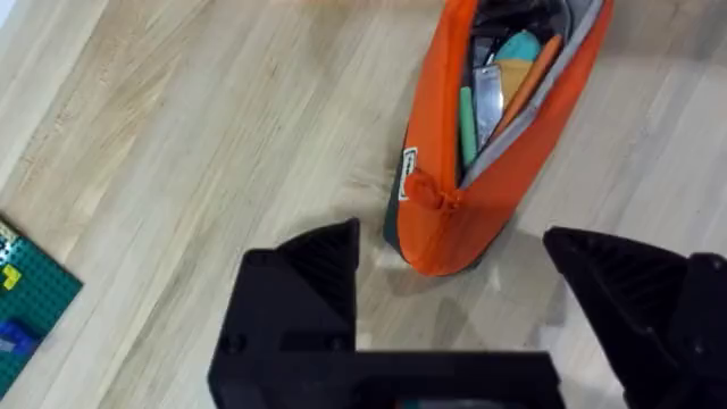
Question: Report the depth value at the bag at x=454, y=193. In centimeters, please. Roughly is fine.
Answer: 24

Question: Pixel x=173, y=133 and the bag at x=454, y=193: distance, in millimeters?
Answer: 256

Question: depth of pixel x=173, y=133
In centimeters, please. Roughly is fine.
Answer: 36

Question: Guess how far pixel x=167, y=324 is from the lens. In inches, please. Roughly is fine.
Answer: 14

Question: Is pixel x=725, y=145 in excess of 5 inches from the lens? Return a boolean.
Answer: True

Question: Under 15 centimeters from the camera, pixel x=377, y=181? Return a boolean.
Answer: False

